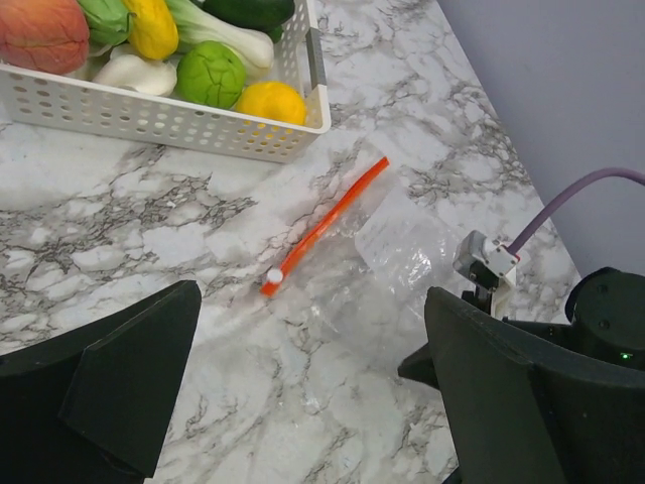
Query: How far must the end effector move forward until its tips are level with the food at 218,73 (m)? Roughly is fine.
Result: Around 0.30 m forward.
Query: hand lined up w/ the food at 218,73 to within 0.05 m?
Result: No
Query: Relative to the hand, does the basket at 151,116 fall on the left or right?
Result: Left, as far as I can tell.
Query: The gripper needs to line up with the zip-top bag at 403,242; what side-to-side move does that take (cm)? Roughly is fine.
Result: Approximately 11 cm right.
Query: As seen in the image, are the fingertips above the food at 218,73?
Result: No.
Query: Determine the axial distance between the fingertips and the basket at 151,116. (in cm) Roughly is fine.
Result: Approx. 23 cm.
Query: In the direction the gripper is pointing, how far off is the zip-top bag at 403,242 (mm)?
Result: Something like 264 mm.
